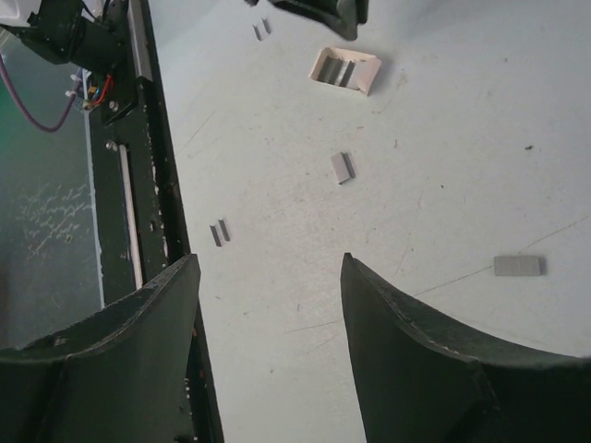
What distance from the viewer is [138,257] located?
18.68 inches

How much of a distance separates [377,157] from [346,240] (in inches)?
2.96

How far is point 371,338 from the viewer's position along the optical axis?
0.10 m

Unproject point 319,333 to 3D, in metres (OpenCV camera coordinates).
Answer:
(0.020, 0.096, 0.344)

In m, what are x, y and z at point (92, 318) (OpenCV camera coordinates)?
(-0.046, 0.022, 0.088)

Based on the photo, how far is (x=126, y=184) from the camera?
50.6cm

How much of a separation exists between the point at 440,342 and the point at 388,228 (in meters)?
0.26

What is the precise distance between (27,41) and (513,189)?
1.763 feet

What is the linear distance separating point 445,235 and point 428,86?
123 mm

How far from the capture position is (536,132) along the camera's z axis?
11.26 inches

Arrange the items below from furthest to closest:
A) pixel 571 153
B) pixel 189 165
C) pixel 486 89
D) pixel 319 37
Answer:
pixel 189 165, pixel 319 37, pixel 486 89, pixel 571 153

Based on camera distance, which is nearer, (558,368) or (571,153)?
(558,368)

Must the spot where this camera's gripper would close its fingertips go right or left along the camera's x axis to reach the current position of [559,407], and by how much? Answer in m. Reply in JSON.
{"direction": "right", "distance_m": 0.038}

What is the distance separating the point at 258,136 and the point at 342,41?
122 millimetres

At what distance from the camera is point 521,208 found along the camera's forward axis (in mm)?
283

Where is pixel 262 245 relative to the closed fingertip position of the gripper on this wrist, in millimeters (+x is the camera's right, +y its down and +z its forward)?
(-22, 6, 239)

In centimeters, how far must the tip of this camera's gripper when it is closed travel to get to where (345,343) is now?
20.5

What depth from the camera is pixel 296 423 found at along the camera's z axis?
34.1 centimetres

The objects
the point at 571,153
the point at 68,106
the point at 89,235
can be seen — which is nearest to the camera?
the point at 571,153

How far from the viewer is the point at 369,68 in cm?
35.6

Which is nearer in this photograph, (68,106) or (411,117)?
(411,117)

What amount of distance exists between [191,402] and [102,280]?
0.668 feet

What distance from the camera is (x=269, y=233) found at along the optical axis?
1.266 ft

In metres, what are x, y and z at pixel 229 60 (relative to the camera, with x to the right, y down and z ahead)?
(-0.076, -0.184, 0.451)

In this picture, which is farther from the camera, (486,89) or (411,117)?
(411,117)

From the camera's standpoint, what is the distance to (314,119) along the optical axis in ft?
1.25

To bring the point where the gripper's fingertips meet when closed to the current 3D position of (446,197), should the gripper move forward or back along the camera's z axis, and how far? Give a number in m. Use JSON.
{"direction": "forward", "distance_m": 0.160}
